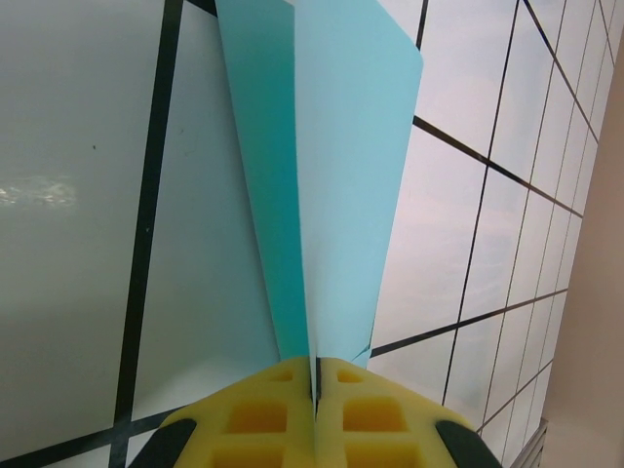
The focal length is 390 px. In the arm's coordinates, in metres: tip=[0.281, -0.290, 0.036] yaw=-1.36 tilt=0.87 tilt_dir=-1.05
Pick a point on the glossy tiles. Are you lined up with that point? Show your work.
Glossy tiles: pixel (38, 190)
Where the gripper would land if it went straight down: (244, 340)
Gap right in the image ≈ -0.044 m
Gap up in the image ≈ 0.046 m
Image right, in the arm's axes = (cos(yaw), sin(yaw)) = (cos(-1.36), sin(-1.36)) = (0.209, -0.978)
Image up, in the arm's axes = (-sin(yaw), cos(yaw)) = (0.978, 0.209)
Move = gap right * image right + gap up * image up = -0.044 * (0.209, -0.978) + 0.046 * (0.978, 0.209) = (0.036, 0.053) m
Goal = tip + move = (0.281, -0.290) + (0.036, 0.053) = (0.317, -0.237) m
Length of the move = sqrt(0.036^2 + 0.053^2) = 0.064 m
Lined up (within 0.02 m)? 0.064 >= 0.02, so no
